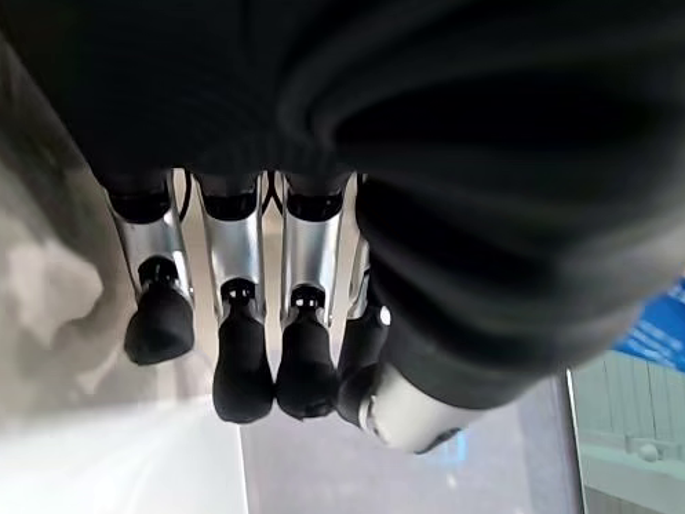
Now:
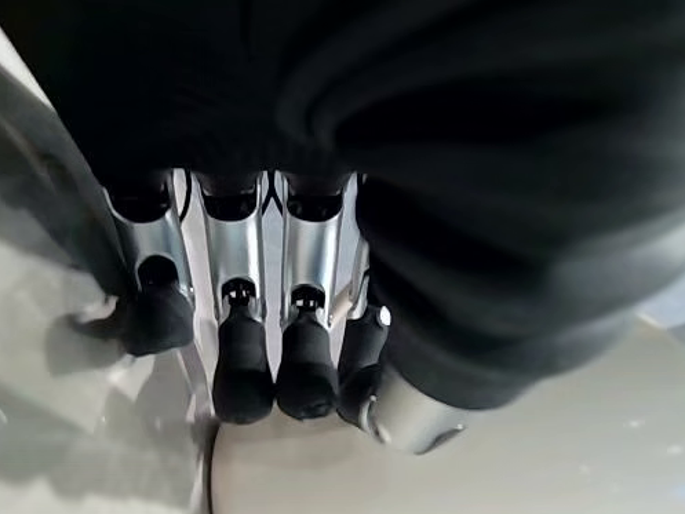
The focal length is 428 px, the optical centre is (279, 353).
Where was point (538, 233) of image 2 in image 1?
on the gripper
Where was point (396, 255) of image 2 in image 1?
on the gripper
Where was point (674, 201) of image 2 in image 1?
on the gripper
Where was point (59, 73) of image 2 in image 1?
on the gripper
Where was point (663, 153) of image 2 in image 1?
on the gripper
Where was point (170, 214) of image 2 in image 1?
on the gripper
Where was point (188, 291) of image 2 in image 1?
on the gripper
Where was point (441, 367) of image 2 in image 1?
on the gripper
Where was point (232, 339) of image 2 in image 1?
on the gripper
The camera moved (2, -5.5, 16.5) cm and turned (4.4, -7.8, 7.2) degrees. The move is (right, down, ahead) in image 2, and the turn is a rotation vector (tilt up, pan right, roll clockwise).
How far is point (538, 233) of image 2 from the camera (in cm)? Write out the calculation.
Match in image 1: it moves with the camera, so can't triangulate
Estimated depth ~ 4.8 cm
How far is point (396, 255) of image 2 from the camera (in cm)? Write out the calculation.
Match in image 1: it moves with the camera, so can't triangulate
Estimated depth ~ 6.6 cm
